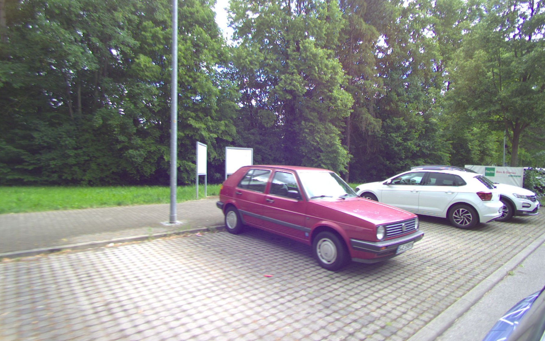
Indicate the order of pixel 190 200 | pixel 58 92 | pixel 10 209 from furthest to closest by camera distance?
pixel 58 92 > pixel 190 200 > pixel 10 209

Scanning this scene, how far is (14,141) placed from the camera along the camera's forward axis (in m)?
19.5

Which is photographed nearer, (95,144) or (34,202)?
(34,202)

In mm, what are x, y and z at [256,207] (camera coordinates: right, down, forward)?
(-290, 665, 5559)

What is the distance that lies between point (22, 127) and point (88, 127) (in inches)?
259

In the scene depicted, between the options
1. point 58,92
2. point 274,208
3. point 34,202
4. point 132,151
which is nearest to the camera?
point 274,208

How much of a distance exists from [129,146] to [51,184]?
19.0ft

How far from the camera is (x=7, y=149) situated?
16.9 m

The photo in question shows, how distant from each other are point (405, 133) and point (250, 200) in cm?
2347

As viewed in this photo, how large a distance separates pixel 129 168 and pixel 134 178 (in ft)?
7.70

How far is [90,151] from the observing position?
18463 mm

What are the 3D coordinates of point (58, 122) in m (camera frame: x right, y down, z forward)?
(-15.38, -3.30, 21.35)

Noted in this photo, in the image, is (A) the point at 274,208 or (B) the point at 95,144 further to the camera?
(B) the point at 95,144

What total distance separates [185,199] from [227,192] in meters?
4.26

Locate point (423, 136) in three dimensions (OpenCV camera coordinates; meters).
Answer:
(13.49, -2.88, 26.98)

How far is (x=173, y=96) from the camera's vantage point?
6432 mm

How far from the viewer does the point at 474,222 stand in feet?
24.6

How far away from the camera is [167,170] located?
20.8 meters

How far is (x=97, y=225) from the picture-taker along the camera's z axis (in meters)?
5.95

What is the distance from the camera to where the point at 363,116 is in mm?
23892

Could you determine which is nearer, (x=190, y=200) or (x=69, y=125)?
(x=190, y=200)

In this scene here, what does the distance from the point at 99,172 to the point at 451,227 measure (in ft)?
63.8

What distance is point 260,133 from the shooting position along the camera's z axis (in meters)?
25.9
